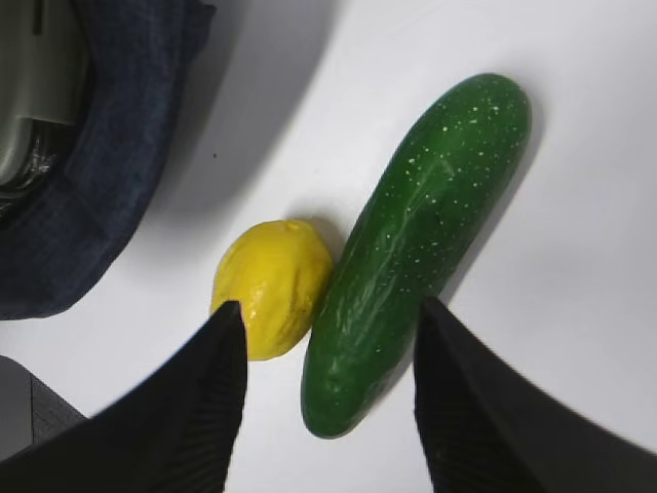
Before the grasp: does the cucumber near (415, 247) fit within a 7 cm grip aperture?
Yes
